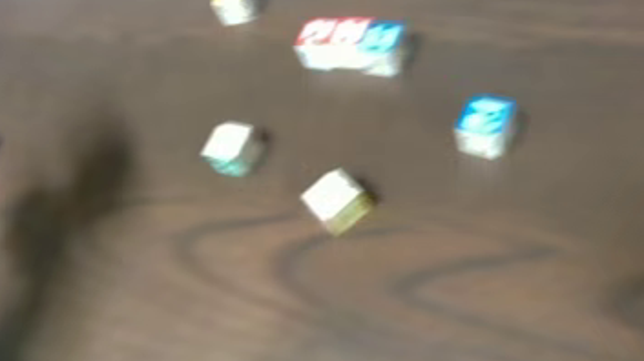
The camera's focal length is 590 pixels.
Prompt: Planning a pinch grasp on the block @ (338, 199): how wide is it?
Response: Approximately 39 millimetres

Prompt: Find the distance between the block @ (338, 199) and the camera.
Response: Approximately 432 millimetres

